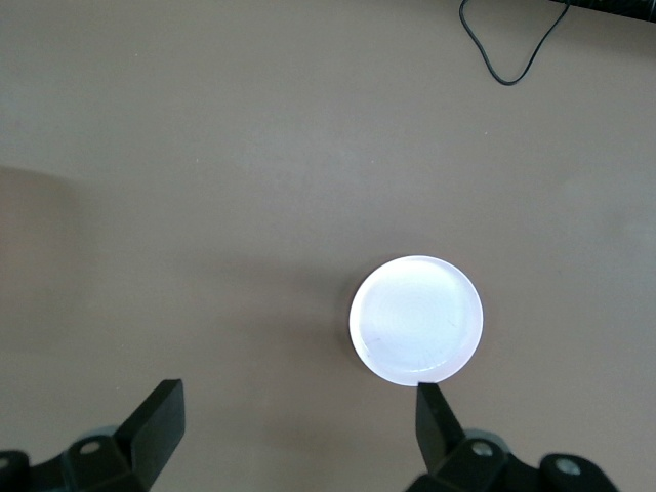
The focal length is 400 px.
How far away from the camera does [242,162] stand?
550 millimetres

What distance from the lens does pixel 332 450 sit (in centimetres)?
58.6

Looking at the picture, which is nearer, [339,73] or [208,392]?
[339,73]

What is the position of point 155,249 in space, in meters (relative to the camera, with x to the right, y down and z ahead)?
(-0.248, 0.003, 0.560)

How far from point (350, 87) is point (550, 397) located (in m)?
0.532

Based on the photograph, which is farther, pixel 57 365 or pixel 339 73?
pixel 57 365

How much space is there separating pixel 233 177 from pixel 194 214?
0.076m

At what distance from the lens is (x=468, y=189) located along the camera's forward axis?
55.2cm

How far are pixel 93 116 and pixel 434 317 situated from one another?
55.1 centimetres

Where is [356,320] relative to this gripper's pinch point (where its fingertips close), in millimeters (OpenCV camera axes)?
(47, 42, 393)

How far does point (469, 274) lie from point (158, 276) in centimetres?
44.3

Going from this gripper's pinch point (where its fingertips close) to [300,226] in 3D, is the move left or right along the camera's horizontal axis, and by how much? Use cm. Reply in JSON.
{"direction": "left", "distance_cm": 3.1}

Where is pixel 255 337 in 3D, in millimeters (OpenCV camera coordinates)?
(-108, 130, 571)

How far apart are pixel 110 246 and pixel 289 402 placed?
0.341 m

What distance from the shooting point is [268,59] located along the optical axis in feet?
1.764

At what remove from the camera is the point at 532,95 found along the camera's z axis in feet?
1.776

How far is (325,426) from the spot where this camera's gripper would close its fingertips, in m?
0.466

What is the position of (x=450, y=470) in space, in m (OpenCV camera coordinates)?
(0.029, 0.053, 0.094)

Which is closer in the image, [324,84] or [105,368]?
[324,84]

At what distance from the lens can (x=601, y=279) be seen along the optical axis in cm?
56.3

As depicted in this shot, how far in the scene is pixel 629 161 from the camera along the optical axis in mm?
549

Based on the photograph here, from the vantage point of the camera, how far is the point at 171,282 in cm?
56.4

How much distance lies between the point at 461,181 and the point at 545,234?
5.58 inches

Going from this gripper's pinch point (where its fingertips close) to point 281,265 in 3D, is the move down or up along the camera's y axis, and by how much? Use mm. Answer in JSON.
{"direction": "up", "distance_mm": 34}

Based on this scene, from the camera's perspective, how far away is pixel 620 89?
54.0 centimetres
